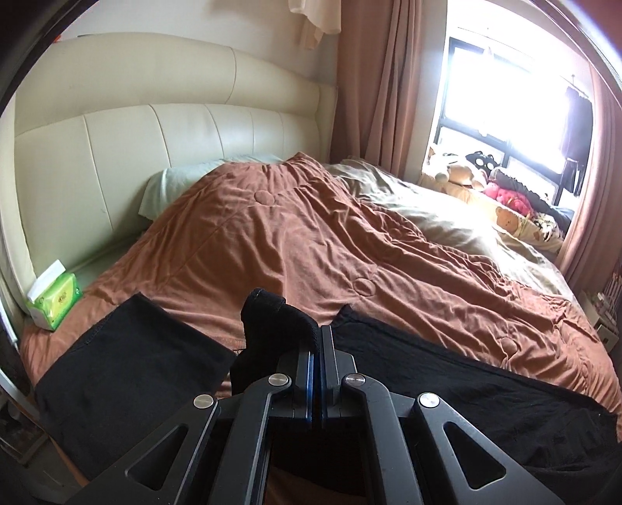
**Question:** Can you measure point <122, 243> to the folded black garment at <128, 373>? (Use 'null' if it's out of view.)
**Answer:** around 0.428 m

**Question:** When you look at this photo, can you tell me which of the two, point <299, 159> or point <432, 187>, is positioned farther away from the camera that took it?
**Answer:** point <432, 187>

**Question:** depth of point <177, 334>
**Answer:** around 0.295 m

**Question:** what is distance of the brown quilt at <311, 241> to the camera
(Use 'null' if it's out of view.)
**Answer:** around 0.566 m

